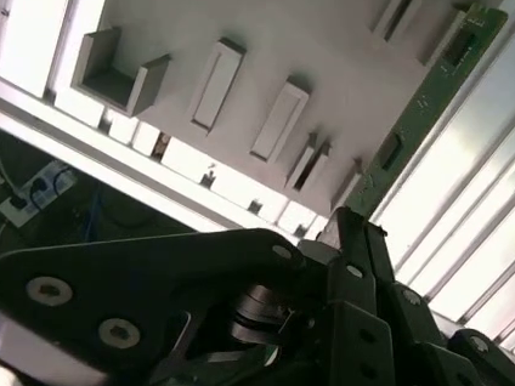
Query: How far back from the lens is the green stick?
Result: 16.5 cm
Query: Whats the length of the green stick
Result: 8.0 cm
